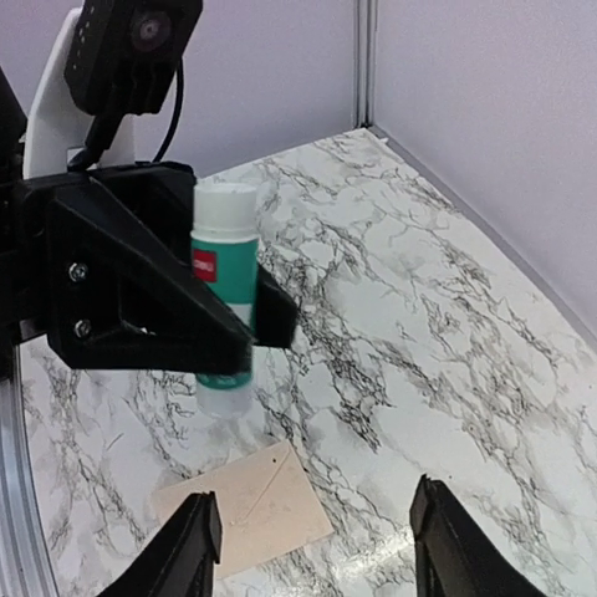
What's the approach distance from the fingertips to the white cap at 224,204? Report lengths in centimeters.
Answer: 4.9 cm.
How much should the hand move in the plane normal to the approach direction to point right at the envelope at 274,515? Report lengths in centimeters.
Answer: Move 2.6 cm to the left and 27.8 cm down.
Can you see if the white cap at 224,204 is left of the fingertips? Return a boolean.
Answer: true
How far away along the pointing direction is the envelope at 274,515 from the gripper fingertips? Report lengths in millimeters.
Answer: It's 193 mm.
